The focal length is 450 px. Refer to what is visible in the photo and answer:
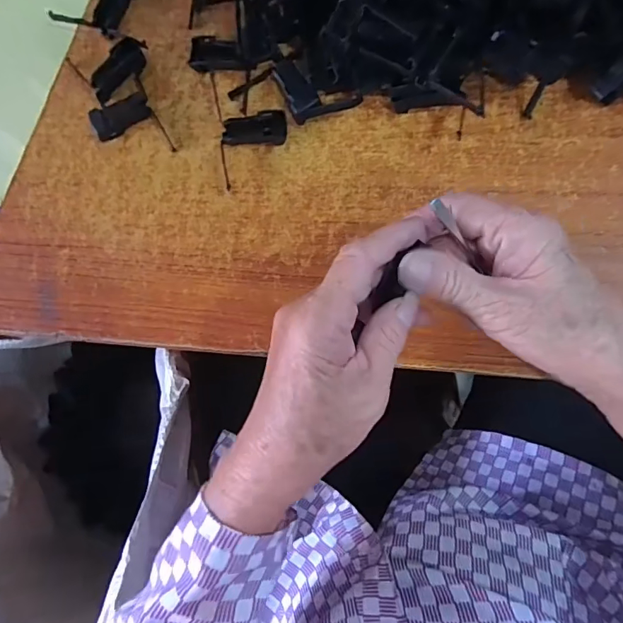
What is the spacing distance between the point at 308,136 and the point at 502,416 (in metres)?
0.31

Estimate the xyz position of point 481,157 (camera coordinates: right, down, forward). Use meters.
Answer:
(0.115, -0.105, 0.310)

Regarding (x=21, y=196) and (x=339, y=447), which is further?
(x=21, y=196)

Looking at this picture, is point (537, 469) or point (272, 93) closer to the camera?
point (272, 93)

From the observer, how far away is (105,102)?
1.082 feet

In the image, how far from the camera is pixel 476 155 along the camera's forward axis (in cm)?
31.1

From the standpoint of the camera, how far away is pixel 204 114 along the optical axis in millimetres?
333

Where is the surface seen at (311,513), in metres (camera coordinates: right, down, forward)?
(-0.001, 0.176, 0.390)

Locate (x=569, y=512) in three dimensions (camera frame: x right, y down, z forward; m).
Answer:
(0.211, 0.164, 0.376)

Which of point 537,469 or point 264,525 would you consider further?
point 537,469

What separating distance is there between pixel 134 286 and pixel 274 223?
0.375 ft

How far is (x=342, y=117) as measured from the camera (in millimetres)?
323

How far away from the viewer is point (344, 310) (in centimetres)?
20.6

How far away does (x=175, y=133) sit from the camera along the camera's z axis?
0.33 m

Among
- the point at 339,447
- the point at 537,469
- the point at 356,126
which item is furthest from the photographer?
the point at 537,469

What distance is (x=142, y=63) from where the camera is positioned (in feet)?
1.08

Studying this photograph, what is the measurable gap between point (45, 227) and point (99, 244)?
0.05 metres

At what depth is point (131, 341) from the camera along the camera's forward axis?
328mm

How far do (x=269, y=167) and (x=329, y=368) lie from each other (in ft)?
0.60

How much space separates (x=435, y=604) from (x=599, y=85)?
34.0cm

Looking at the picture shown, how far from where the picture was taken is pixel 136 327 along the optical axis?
0.33m

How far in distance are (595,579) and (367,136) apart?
346 mm

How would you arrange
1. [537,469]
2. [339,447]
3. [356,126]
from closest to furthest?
[339,447], [356,126], [537,469]
